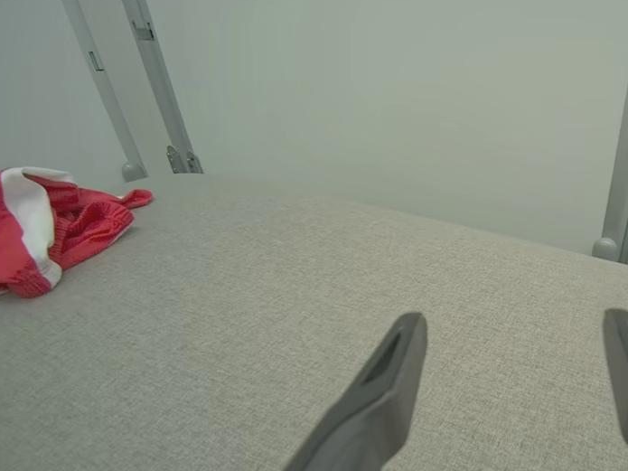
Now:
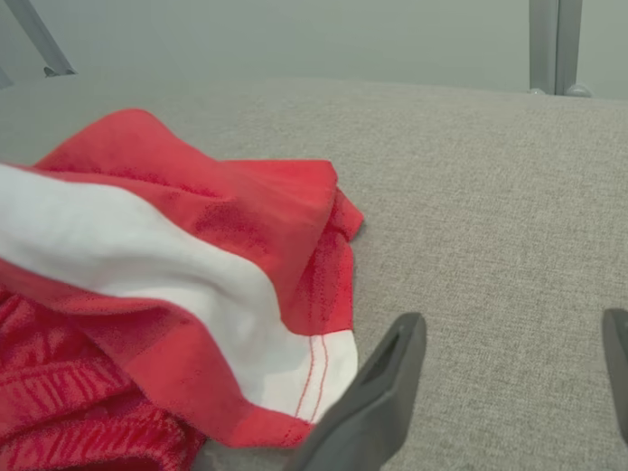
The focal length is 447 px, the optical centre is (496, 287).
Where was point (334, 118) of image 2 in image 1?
[458, 273]
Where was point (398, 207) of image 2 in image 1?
[526, 382]
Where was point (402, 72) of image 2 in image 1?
[487, 206]
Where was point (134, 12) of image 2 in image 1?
[262, 120]
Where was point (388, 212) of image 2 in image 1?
[518, 386]
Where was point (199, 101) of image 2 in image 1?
[336, 233]
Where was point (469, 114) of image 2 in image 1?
[575, 286]
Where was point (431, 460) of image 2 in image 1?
out of view
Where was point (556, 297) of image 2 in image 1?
out of view
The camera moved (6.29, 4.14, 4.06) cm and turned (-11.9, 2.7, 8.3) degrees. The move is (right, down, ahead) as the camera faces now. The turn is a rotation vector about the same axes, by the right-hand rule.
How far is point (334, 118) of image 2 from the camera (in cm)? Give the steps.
In image 1: (458, 273)
Lens distortion: small
Without the rotation = (458, 273) rotated by (11.9, -2.7, -8.3) degrees = (427, 186)
Shift in x = 427 − 334 = 93 px
Pixels from centre = 427 − 496 = -69 px
Depth = (focal length × move right − pixels from centre × move ahead) ÷ shift = (447 × 6.29 − (-69) × 4.06) ÷ 93 = (2811.63 − (-280.14)) ÷ 93 = 3091.77 ÷ 93 = 33.2 cm
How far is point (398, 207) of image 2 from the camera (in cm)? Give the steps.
In image 1: (526, 382)
Lens distortion: small
Without the rotation = (526, 382) rotated by (11.9, -2.7, -8.3) degrees = (511, 284)
Shift in x = 511 − 398 = 113 px
Pixels from centre = 511 − 496 = 15 px
Depth = (focal length × move right − pixels from centre × move ahead) ÷ shift = (447 × 6.29 − 15 × 4.06) ÷ 113 = (2811.63 − 60.9) ÷ 113 = 2750.73 ÷ 113 = 24.3 cm
